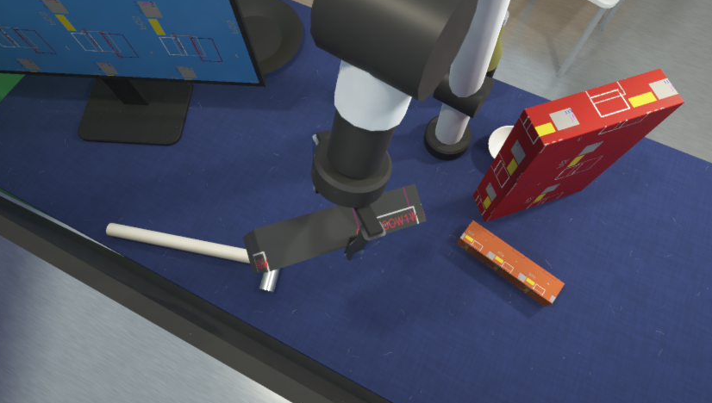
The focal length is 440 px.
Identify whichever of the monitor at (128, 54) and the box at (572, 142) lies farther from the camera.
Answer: The more distant is the monitor.
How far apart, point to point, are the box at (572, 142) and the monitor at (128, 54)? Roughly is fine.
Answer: About 740 mm, straight-line.
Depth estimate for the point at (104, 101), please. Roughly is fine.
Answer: About 962 mm.
